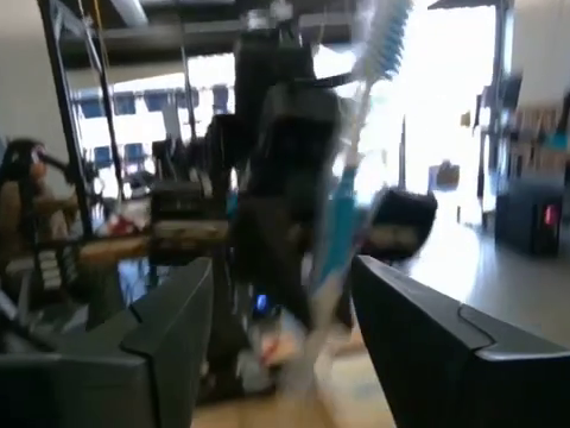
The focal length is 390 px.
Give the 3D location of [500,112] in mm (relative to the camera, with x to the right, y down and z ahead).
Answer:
(2042, -967, 3828)

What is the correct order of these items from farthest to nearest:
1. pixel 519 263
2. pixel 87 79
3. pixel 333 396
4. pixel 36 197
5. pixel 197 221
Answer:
1. pixel 519 263
2. pixel 87 79
3. pixel 36 197
4. pixel 333 396
5. pixel 197 221

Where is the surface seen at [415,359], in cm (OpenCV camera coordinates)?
(2.5, 2.9, 7.9)

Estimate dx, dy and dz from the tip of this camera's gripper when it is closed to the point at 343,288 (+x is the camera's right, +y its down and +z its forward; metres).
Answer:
(0.025, 0.017, 0.072)

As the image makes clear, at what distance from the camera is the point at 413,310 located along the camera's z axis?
0.257 feet

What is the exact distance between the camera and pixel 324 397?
0.631 metres

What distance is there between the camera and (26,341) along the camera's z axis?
0.586 m

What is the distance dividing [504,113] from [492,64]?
0.478m

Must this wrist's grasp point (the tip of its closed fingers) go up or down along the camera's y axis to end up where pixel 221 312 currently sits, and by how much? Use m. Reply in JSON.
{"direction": "down", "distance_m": 0.150}

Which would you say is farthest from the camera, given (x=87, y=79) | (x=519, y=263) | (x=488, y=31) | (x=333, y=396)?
(x=488, y=31)

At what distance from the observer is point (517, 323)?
237.9 cm

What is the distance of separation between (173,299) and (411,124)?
4499mm

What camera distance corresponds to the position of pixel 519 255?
3.360 m

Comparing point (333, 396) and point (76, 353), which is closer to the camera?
point (76, 353)

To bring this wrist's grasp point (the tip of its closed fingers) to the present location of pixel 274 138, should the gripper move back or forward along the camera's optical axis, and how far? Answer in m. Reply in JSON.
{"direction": "forward", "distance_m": 0.125}

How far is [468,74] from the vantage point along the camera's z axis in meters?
3.902

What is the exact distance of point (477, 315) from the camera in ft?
0.248

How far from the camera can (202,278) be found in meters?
0.088

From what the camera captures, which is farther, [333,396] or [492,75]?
[492,75]

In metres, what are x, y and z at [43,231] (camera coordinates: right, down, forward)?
(-1.105, 0.079, 1.682)

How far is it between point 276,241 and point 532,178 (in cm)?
402.5

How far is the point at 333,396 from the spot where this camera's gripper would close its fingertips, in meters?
0.565

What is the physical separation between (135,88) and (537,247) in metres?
3.696

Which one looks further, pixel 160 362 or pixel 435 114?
pixel 435 114

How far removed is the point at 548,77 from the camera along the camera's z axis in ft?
12.086

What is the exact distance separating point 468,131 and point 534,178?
774 mm

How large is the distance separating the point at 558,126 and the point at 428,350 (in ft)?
13.834
